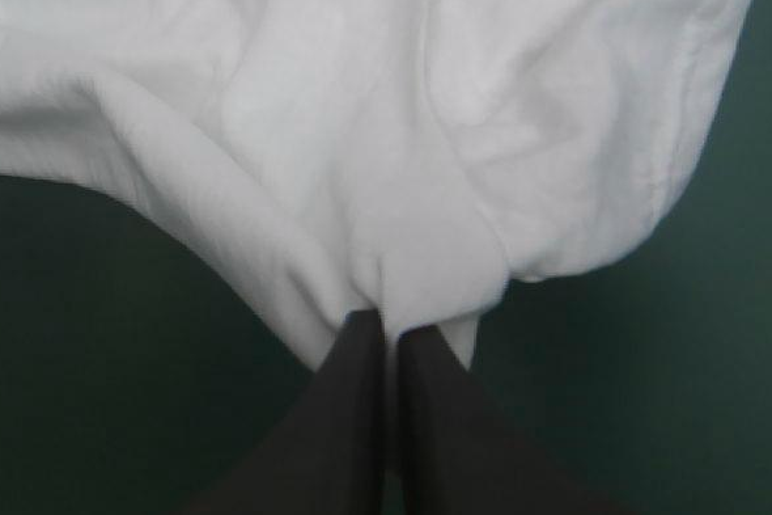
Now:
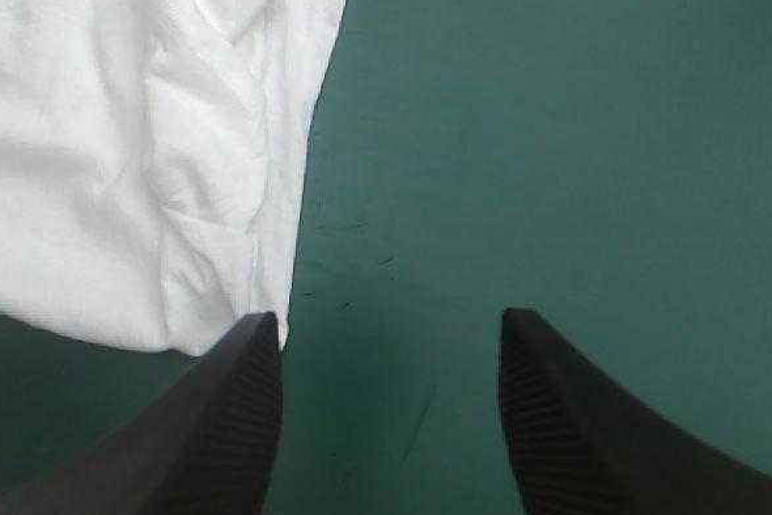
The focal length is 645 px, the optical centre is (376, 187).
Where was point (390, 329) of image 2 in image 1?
out of view
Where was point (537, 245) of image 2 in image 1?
out of view
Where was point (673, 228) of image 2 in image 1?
out of view
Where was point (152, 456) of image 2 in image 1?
on the gripper
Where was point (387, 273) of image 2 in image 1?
out of view
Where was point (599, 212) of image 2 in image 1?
out of view
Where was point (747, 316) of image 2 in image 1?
out of view
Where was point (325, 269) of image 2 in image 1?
out of view
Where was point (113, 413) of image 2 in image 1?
out of view
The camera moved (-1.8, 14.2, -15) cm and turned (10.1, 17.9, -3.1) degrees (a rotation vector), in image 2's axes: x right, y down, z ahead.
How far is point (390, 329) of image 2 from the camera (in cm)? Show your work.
Match in image 1: out of view, so can't triangulate
Estimated depth ≈ 32.7 cm
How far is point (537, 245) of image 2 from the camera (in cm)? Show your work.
Match in image 1: out of view, so can't triangulate
Estimated depth ≈ 34.0 cm
